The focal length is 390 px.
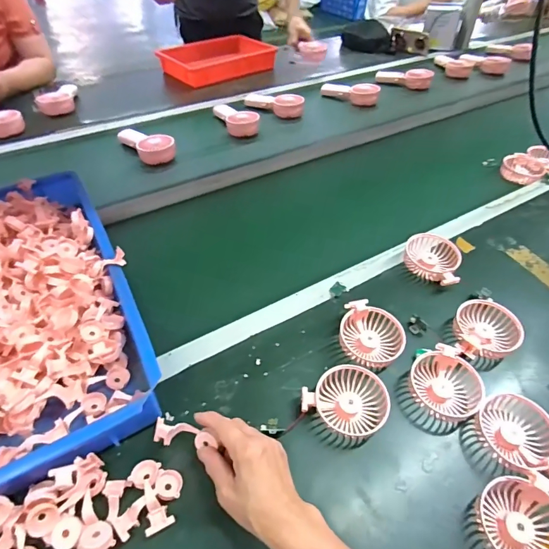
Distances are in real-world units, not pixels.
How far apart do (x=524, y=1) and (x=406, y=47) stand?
1.771 ft

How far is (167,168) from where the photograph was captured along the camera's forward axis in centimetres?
92.0

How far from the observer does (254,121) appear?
100.6cm

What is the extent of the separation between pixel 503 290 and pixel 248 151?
65.7cm

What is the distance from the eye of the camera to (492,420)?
490mm

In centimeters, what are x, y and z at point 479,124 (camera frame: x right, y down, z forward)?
(55.7, -40.7, 106.1)

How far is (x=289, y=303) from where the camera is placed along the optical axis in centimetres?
62.0

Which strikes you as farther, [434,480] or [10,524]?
[434,480]

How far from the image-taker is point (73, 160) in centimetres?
92.6

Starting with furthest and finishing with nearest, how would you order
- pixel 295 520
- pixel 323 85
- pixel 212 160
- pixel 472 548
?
pixel 323 85 > pixel 212 160 > pixel 472 548 > pixel 295 520

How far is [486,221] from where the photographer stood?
2.478 ft

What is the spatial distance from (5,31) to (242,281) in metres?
1.042

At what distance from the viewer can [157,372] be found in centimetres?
45.1

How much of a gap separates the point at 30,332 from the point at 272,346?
313mm

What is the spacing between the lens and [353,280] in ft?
2.116

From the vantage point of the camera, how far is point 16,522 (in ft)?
1.273

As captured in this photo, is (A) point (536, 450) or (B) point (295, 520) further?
(A) point (536, 450)

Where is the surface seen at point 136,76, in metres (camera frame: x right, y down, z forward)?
(-0.476, -0.685, 1.350)

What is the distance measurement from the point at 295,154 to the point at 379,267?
0.434 metres

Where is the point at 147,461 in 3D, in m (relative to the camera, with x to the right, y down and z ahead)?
(-0.146, 0.214, 0.445)

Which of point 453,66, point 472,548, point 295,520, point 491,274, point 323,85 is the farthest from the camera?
point 453,66

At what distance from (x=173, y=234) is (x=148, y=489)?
515 millimetres

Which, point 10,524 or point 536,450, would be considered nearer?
point 10,524
